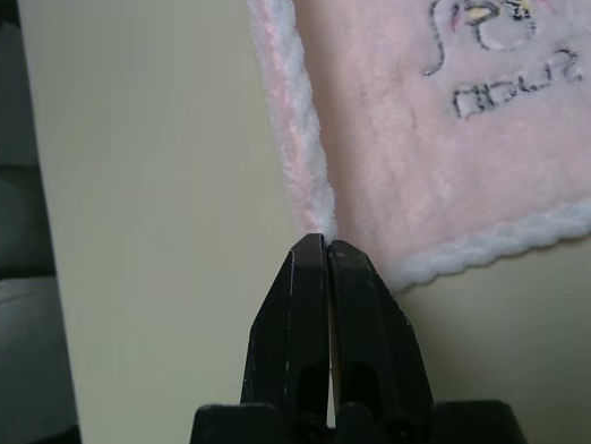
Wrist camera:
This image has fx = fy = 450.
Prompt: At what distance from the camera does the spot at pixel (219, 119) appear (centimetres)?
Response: 16.5 cm

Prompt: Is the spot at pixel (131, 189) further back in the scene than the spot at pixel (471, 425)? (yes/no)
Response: yes

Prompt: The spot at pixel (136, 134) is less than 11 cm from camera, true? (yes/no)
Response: no

